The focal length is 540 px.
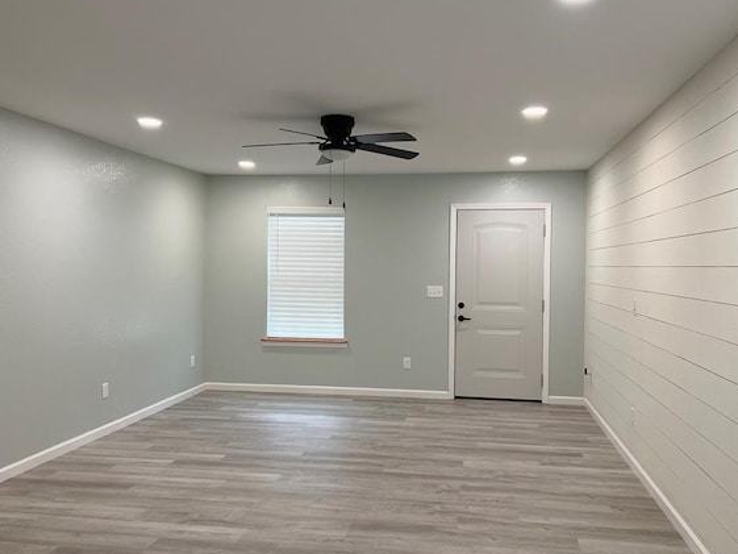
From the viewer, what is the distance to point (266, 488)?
139 inches

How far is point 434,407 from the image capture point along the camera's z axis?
569 centimetres

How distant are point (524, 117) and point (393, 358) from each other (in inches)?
129

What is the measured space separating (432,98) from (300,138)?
149 centimetres

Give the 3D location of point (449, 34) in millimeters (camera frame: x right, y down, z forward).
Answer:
(350, -1054, 2359)

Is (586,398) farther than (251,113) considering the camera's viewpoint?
Yes

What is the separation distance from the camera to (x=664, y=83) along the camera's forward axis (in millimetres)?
2939

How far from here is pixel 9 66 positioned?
2842mm

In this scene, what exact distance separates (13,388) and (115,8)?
9.04 ft

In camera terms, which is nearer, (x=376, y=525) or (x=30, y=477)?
(x=376, y=525)

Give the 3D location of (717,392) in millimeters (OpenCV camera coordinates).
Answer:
(1613, 535, 2476)

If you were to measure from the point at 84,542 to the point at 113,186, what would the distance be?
2960mm

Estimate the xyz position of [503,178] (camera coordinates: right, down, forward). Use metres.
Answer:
(1.47, -1.08, 5.91)

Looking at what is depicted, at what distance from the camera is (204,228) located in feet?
21.0

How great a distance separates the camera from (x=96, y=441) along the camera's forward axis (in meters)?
4.49

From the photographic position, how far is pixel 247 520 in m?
3.09

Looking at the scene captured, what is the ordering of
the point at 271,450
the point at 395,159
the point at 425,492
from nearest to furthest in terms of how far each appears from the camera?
the point at 425,492, the point at 271,450, the point at 395,159

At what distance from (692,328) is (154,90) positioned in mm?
3256

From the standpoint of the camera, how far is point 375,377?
243 inches

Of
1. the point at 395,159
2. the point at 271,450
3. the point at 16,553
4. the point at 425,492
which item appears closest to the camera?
the point at 16,553

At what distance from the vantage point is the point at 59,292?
13.5ft

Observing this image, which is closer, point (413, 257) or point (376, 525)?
point (376, 525)

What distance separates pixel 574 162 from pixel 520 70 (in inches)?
110
